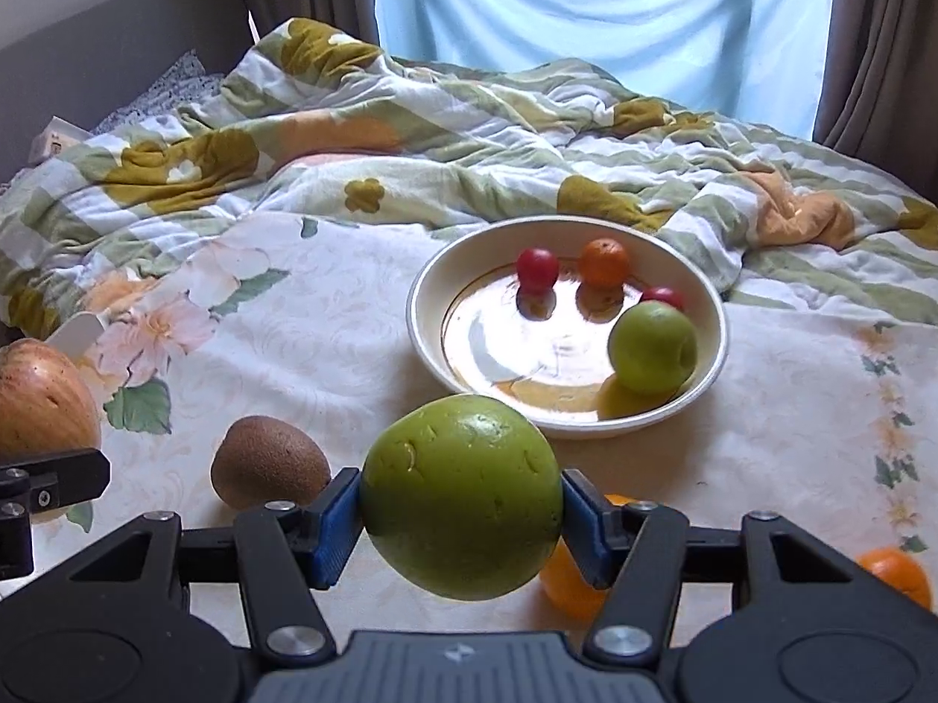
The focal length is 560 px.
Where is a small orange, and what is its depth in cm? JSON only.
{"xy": [604, 265], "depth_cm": 36.3}
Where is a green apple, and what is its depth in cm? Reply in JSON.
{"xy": [459, 497], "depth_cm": 11.6}
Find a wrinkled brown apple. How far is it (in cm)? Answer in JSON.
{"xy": [24, 403], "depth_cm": 13.4}
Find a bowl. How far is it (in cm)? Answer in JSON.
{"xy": [509, 345], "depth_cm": 34.1}
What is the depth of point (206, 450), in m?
0.299
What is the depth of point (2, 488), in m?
0.102
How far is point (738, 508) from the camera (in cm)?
25.3
